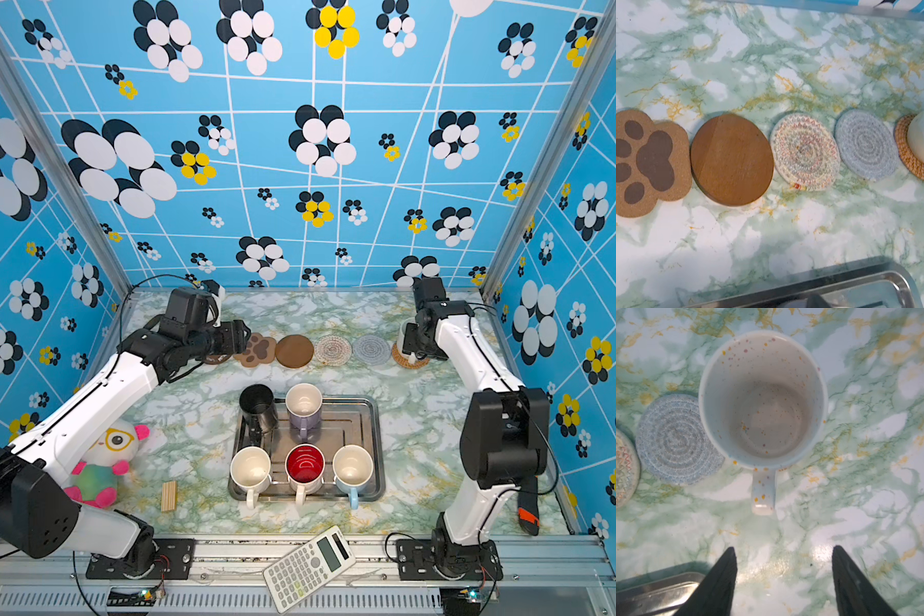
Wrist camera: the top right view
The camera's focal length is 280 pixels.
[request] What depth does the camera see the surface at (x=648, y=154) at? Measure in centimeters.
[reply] 30.9 centimeters.
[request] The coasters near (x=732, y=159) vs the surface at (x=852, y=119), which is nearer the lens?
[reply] The coasters near (x=732, y=159) is nearer the lens.
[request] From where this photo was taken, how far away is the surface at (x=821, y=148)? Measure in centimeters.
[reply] It's about 43.0 centimeters away.
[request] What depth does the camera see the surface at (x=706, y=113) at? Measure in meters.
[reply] It's roughly 0.367 meters from the lens.
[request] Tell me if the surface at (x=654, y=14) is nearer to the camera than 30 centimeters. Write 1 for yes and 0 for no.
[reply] 0
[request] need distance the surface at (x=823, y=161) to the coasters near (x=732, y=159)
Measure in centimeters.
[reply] Around 13.5 centimeters.
